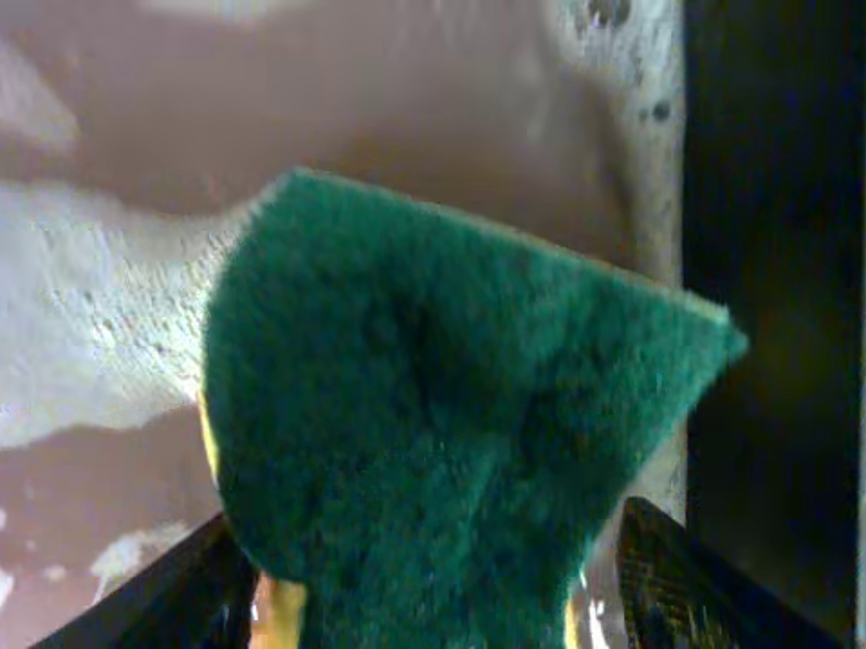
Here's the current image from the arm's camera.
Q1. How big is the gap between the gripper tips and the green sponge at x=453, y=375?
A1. It's 3 cm.

